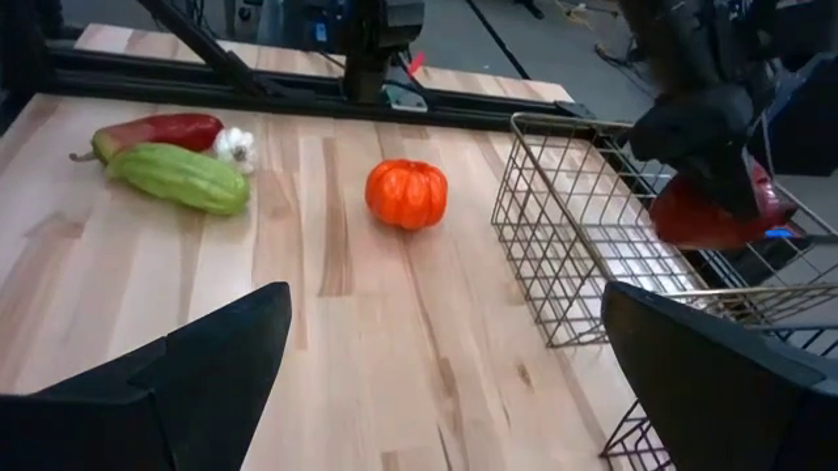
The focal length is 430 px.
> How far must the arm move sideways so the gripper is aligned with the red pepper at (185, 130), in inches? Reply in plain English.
For the fingers to line up with the red pepper at (185, 130), the hand should shift 9.7 in left.
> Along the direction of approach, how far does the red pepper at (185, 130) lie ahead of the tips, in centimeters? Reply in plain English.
The forward distance from the fingertips along the tool axis to the red pepper at (185, 130) is 34.2 cm.
